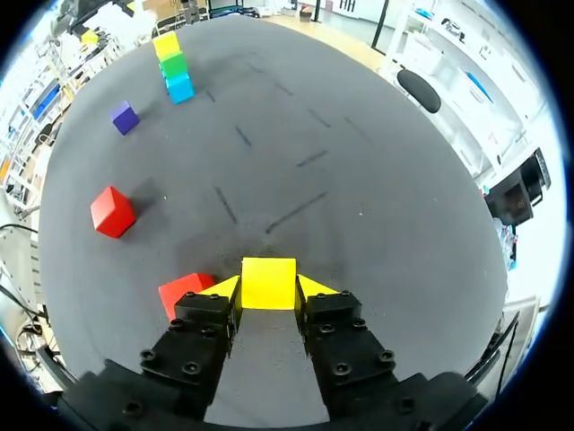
What's the spatial distance between point column 246, row 94 and the yellow cube at column 270, row 281?
[a] 420 millimetres
[b] 206 millimetres

b

Checking: how far is point column 160, row 171 from point column 132, row 239?
[a] 33 millimetres
[b] 69 millimetres

b

Is point column 132, row 239 nearer the camera than point column 160, row 171, or is it the reverse?
[a] point column 132, row 239
[b] point column 160, row 171

a

please estimate depth for the yellow cube at column 270, row 281
[a] 100 millimetres
[b] 19 millimetres
[c] 57 millimetres
[d] 33 millimetres

a

Is point column 336, row 224 or point column 246, row 94 the nearer one?
[a] point column 336, row 224
[b] point column 246, row 94

a

Find the distance between point column 271, row 204 and the camera.
[a] 700 millimetres
[b] 67 millimetres
[c] 147 millimetres
[d] 321 millimetres

c

Estimate the distance from the camera to point column 425, row 197.
[a] 83 millimetres
[b] 154 millimetres
[c] 288 millimetres

b

Tell me the distance from the viewpoint to point column 211, row 125.
[a] 303 millimetres
[b] 177 millimetres
[c] 518 millimetres

b

